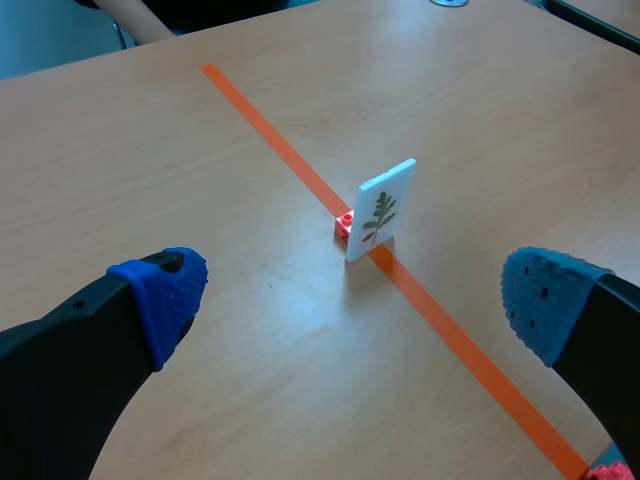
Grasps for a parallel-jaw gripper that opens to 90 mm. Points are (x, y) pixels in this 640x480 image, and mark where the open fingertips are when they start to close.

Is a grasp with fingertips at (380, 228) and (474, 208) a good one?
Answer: No

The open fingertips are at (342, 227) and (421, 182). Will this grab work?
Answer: Yes

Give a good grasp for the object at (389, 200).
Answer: [[343, 228], [419, 181]]

